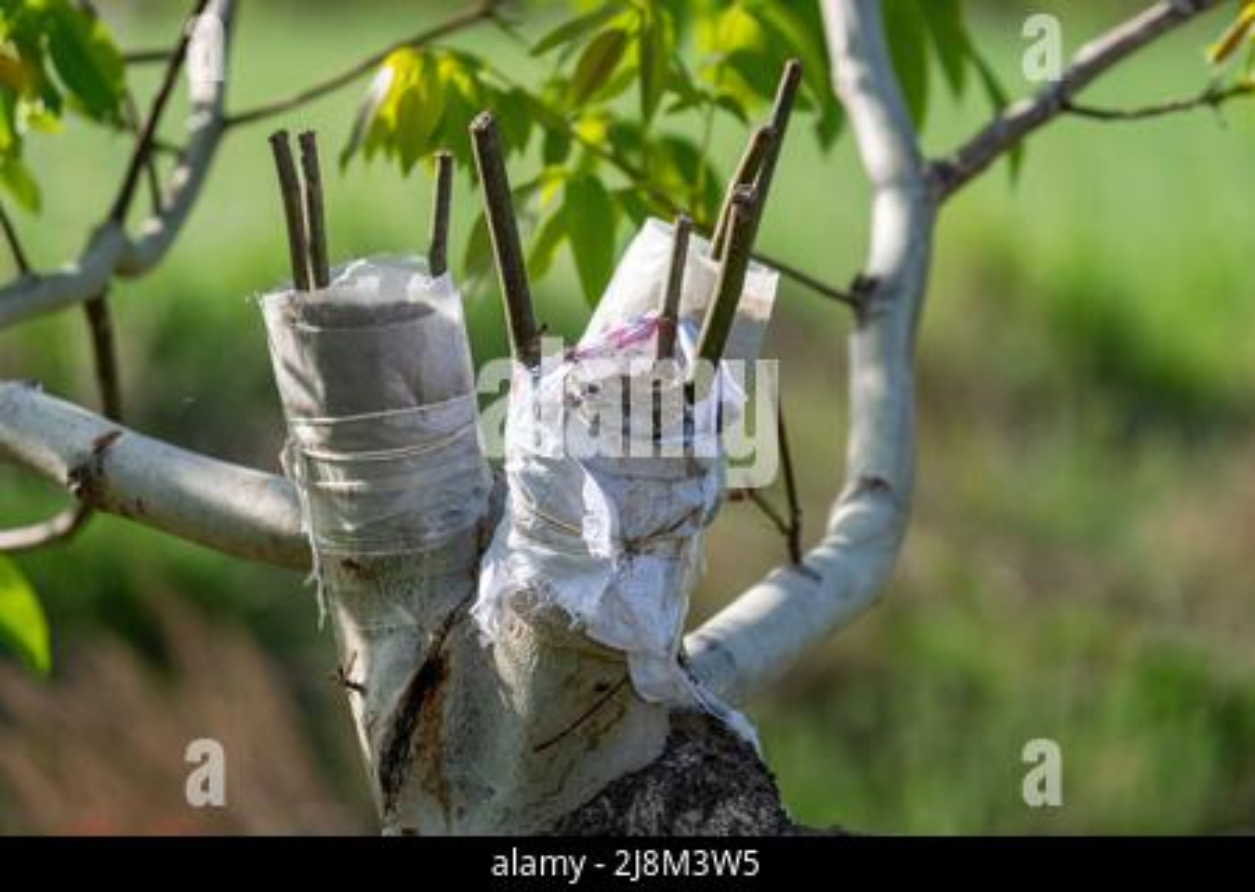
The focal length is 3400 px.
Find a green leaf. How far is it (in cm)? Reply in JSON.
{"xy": [589, 232], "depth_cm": 188.1}
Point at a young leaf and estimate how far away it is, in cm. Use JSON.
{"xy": [598, 65], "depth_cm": 191.5}
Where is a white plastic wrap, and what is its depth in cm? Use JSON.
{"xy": [626, 489], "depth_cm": 147.0}
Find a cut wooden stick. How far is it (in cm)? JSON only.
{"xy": [506, 241], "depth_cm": 149.7}
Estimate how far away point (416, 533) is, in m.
1.531
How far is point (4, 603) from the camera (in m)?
1.978
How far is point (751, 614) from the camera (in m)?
1.762
